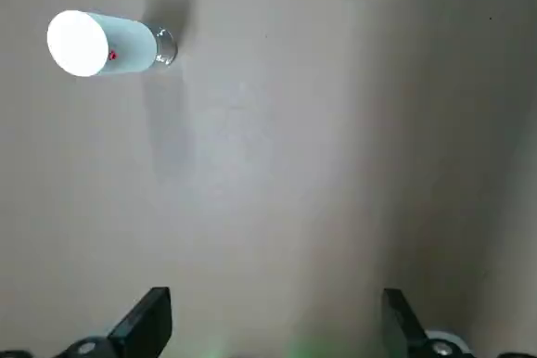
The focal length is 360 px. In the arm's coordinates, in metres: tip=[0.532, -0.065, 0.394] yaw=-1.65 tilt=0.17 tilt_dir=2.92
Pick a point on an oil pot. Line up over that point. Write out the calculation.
Oil pot: at (104, 42)
Going straight down, the gripper lands at: (303, 132)
Gap right in the picture ~ -0.183 m
Gap up in the picture ~ 0.118 m
Picture right, in the arm's axes = (cos(yaw), sin(yaw)) = (cos(-1.65), sin(-1.65)) = (-0.079, -0.997)
Picture up, in the arm's axes = (-sin(yaw), cos(yaw)) = (0.997, -0.079)
Move = gap right * picture right + gap up * picture up = -0.183 * (-0.079, -0.997) + 0.118 * (0.997, -0.079) = (0.132, 0.173) m
Target = tip + move = (0.532, -0.065) + (0.132, 0.173) = (0.664, 0.108) m
Distance to move = sqrt(0.132**2 + 0.173**2) = 0.218 m
Lined up to begin with (within 0.02 m)? 0.218 >= 0.02, so no
